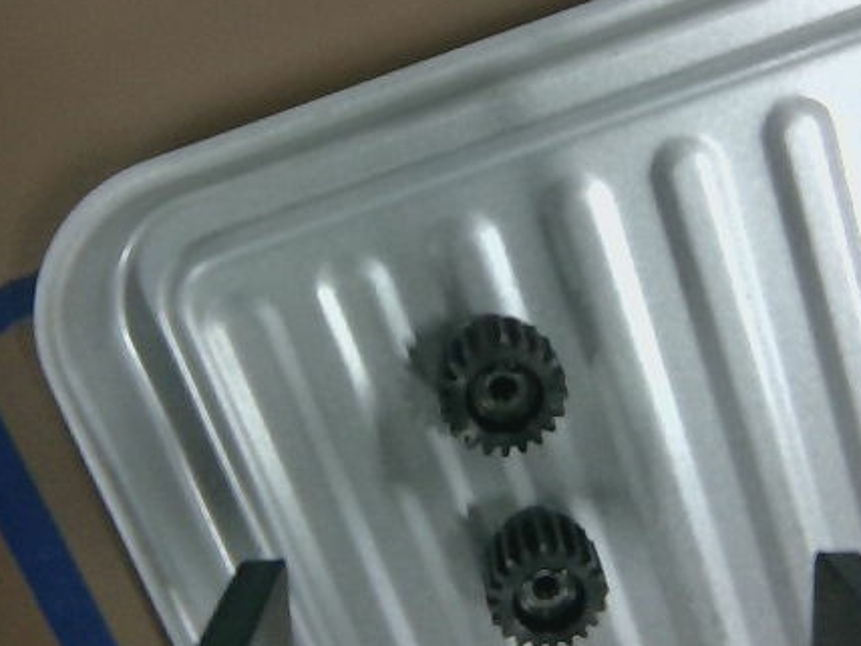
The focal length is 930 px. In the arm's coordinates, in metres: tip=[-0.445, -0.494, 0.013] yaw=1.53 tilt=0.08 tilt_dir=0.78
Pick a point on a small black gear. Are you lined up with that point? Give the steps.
Small black gear: pixel (546, 582)
Spot straight below the gripper: (545, 582)
Error right in the picture ≈ 0.001 m
Error up in the picture ≈ -0.003 m
Picture right, in the arm's axes = (cos(yaw), sin(yaw)) = (cos(1.53), sin(1.53)) = (0.041, 0.999)
Picture up, in the arm's axes = (-sin(yaw), cos(yaw)) = (-0.999, 0.041)
Move = error right × picture right + error up × picture up = 0.001 × (0.041, 0.999) + (-0.003) × (-0.999, 0.041) = (0.003, 0.001) m
New position = tip + move = (-0.445, -0.494) + (0.003, 0.001) = (-0.442, -0.493) m
Distance to move = √(0.003² + 0.001²) = 0.003 m
Lined up (within 0.02 m)? 0.003 < 0.02, so yes
